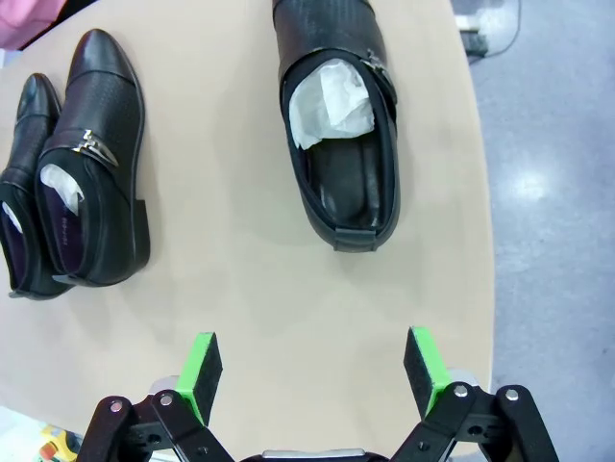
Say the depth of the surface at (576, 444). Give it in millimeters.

Around 1147 mm.

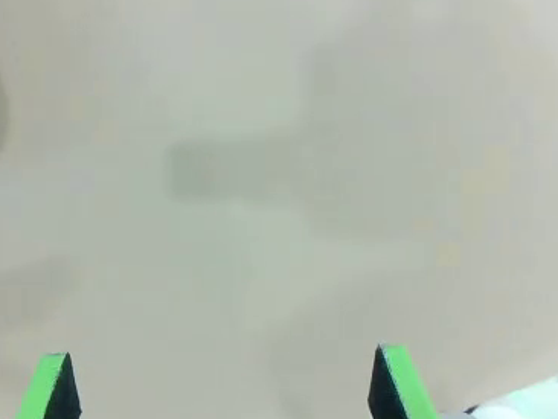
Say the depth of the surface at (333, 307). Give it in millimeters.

Around 312 mm.

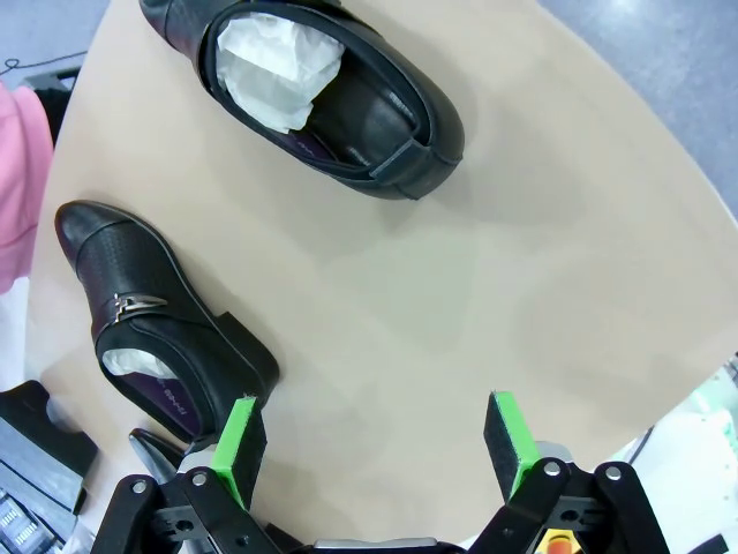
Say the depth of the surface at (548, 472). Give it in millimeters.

Around 89 mm.

